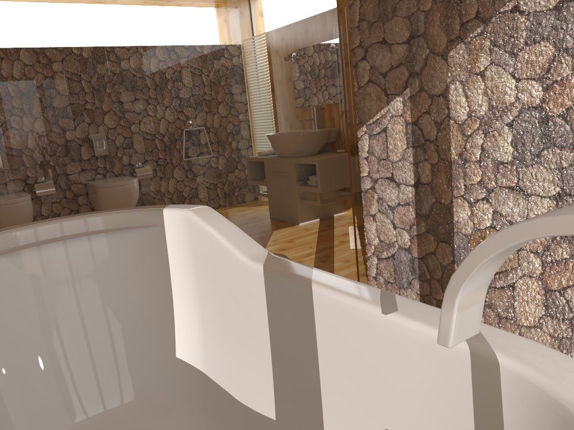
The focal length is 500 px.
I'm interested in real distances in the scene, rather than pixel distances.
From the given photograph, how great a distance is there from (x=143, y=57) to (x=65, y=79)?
75 cm

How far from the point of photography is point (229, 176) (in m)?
5.44

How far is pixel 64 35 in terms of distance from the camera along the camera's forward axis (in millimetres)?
4360

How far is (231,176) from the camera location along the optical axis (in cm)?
545

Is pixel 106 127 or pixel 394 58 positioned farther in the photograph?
pixel 106 127

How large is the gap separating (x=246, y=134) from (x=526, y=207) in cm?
408

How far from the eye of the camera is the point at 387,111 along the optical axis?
7.10 ft

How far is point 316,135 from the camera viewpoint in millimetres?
4158

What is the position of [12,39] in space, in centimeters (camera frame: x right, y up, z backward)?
(-229, 146, -414)

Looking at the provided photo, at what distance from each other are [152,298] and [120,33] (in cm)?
372

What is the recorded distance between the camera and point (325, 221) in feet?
14.1

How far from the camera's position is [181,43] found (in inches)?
196

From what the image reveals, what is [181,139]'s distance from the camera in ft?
16.7

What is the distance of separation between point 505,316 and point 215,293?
1126 millimetres

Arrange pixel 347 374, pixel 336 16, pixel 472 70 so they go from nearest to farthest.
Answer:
pixel 347 374
pixel 472 70
pixel 336 16

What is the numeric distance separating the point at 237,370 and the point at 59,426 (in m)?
0.59

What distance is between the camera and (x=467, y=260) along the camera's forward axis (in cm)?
29

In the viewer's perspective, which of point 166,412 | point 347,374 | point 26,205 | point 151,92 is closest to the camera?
point 347,374

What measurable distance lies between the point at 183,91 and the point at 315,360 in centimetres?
439

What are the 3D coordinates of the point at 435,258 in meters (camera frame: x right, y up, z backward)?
(0.63, -0.18, -2.11)

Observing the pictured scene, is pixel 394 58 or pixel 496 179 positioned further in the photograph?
pixel 394 58

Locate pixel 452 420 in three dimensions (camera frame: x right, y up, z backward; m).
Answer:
(0.26, -0.33, -0.78)

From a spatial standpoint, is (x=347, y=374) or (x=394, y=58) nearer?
(x=347, y=374)
